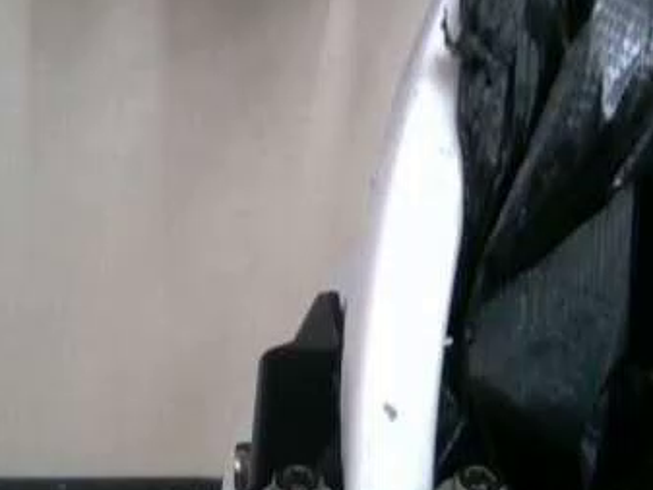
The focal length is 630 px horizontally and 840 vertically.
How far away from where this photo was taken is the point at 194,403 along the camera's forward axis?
19.26 inches

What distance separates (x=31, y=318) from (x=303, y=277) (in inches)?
7.51

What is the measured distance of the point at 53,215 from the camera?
0.380 m

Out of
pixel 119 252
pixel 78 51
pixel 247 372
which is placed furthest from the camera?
pixel 247 372

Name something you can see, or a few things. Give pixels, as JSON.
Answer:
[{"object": "garbage bag", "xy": [646, 157]}]

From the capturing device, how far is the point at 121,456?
1.591 ft

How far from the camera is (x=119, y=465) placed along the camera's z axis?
0.488 metres

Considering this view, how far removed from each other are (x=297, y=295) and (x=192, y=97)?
147mm

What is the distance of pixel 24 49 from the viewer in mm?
336

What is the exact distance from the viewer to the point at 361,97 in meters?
0.424

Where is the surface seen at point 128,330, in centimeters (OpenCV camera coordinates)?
(-14.0, 4.6, 43.6)

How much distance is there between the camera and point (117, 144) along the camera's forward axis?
0.376m

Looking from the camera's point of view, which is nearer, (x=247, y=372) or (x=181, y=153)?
(x=181, y=153)

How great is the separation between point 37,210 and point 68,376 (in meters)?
0.105

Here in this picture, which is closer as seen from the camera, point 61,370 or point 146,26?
point 146,26

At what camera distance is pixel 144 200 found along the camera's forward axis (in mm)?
399

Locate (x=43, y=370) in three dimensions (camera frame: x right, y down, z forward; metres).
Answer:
(-0.198, 0.066, 0.425)
